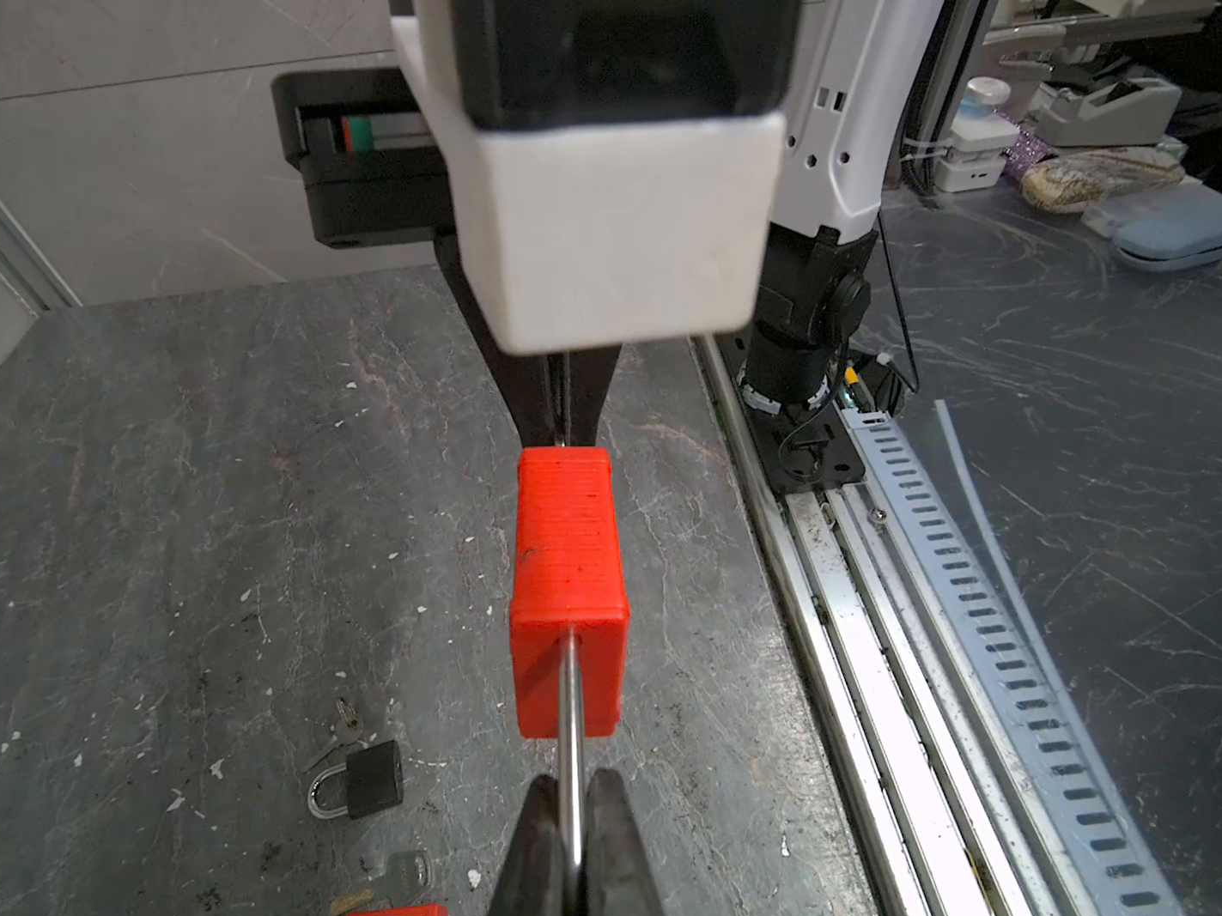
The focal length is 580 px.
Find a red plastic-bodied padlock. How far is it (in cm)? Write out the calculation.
Position in the image: (567, 572)
Edge pixels: (513, 592), (625, 592)
Size in pixels = 625 - 513 = 112 px
Real size ≈ 2.0 cm
Distance = focal length * real size / size in pixels = 580 * 2.0 / 112 = 10.4 cm
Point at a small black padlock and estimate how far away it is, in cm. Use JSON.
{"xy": [369, 779], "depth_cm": 32.3}
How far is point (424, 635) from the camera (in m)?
0.384
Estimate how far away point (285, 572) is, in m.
0.423
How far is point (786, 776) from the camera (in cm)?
31.9
